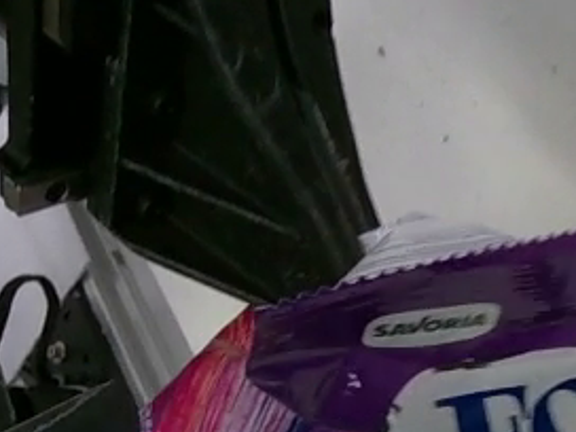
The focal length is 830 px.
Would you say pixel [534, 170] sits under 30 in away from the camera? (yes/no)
yes
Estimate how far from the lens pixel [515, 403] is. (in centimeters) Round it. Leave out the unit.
14
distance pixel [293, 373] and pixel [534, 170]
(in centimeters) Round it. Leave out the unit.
26
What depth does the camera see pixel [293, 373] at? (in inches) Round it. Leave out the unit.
6
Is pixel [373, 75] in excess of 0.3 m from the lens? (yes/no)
yes
